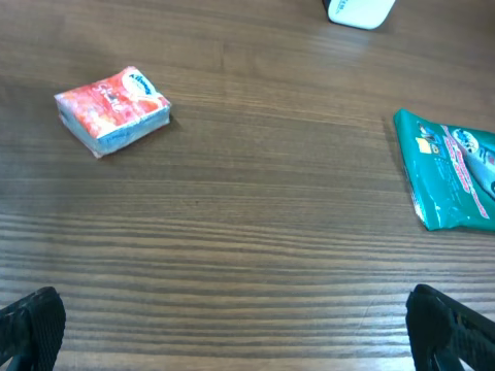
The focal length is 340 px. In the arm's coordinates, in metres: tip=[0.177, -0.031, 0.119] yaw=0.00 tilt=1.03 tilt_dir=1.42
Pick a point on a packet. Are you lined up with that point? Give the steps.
Packet: pixel (487, 176)
Spot straight below the gripper: (181, 351)
Gap right in the image ≈ 0.304 m
Gap up in the image ≈ 0.175 m
Image right, in the arm's axes = (cos(yaw), sin(yaw)) = (cos(0.00), sin(0.00)) = (1.000, 0.000)
Image up, in the arm's axes = (-sin(yaw), cos(yaw)) = (0.000, 1.000)
Move = gap right * image right + gap up * image up = 0.304 * (1.000, 0.000) + 0.175 * (0.000, 1.000) = (0.304, 0.175) m
New position = tip + move = (0.177, -0.031) + (0.304, 0.175) = (0.481, 0.144) m
Length of the move = sqrt(0.304^2 + 0.175^2) = 0.351 m
Lined up (within 0.02 m)? 0.351 >= 0.02, so no
